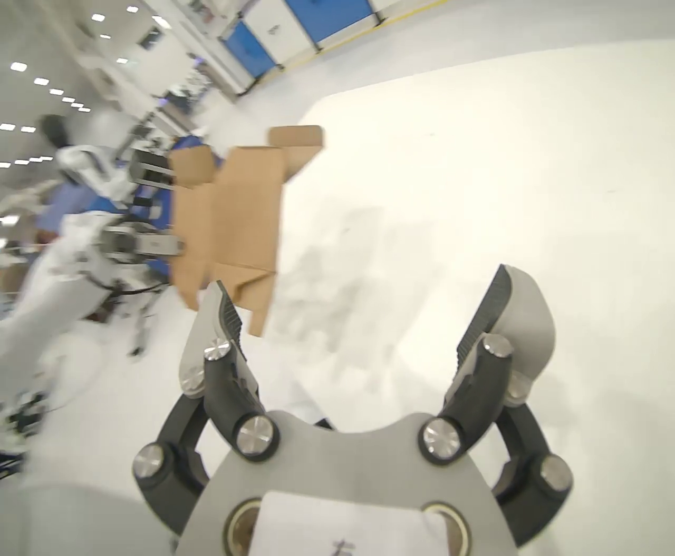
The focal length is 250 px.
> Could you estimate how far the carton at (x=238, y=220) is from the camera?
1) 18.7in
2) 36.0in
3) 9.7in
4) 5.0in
3
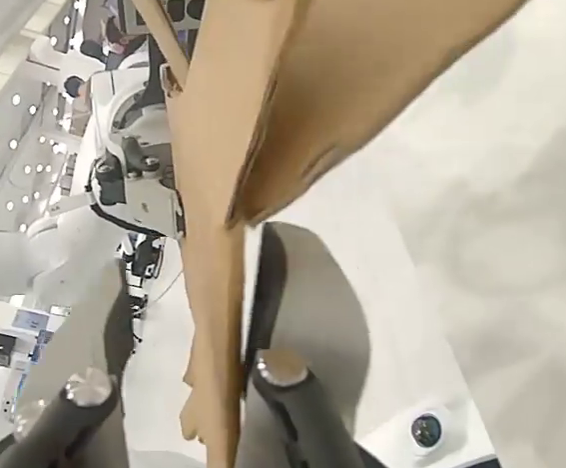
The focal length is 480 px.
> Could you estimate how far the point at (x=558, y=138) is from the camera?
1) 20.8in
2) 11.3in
2
